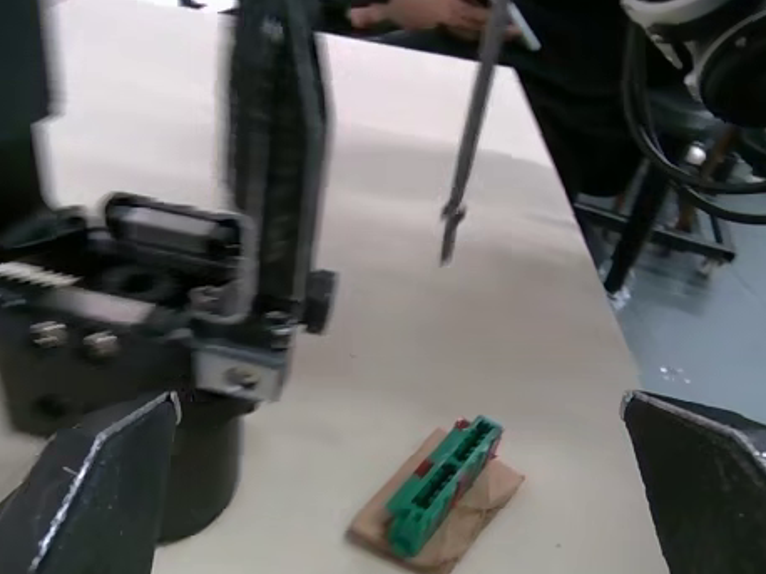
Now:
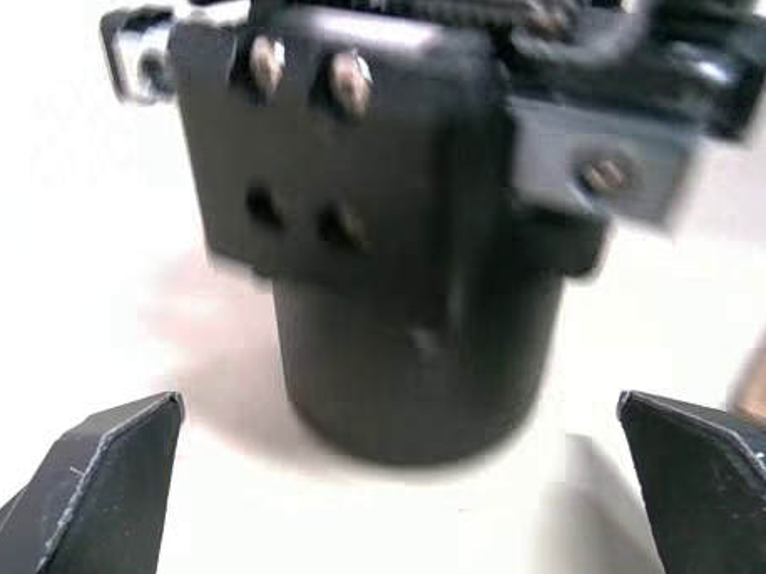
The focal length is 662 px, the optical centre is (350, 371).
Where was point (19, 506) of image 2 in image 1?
on the gripper
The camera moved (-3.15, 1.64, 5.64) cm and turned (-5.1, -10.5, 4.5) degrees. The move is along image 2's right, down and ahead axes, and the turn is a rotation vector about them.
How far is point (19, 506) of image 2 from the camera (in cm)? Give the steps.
Same point in image 1: it moves with the camera, so can't triangulate
Depth ≈ 6.6 cm
